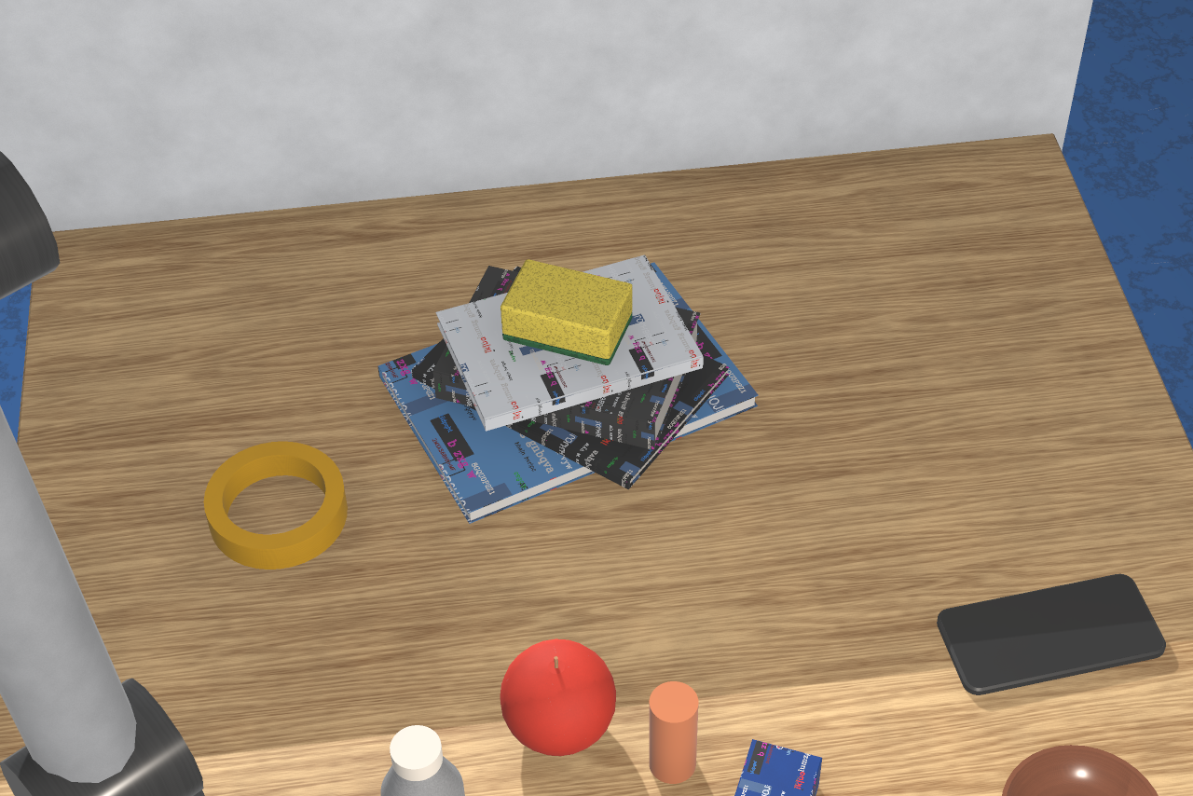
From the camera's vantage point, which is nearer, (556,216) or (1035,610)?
(1035,610)

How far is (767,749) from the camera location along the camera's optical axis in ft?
4.212

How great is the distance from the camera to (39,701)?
3.672ft

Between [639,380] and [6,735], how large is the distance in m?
0.514

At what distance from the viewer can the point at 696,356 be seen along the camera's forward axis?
1.481 meters

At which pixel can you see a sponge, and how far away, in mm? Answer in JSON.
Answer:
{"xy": [567, 311], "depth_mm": 1463}

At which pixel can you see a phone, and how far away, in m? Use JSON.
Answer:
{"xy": [1049, 634], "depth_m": 1.375}

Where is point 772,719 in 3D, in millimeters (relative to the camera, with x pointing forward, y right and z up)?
(1342, 120, -219)

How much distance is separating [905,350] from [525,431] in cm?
31.6

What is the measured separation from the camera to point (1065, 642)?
1370 millimetres

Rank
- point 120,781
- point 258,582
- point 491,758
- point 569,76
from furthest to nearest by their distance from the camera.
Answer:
point 569,76
point 258,582
point 491,758
point 120,781

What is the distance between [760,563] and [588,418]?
169mm

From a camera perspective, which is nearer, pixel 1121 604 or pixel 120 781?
pixel 120 781

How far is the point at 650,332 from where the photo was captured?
149.9 centimetres

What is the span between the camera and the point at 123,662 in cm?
138.2

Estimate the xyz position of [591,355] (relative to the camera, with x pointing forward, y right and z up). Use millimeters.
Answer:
(1475, -4, 32)

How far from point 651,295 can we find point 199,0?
419 mm

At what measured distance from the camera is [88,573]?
1.435 metres

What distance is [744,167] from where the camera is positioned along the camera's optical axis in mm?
1723
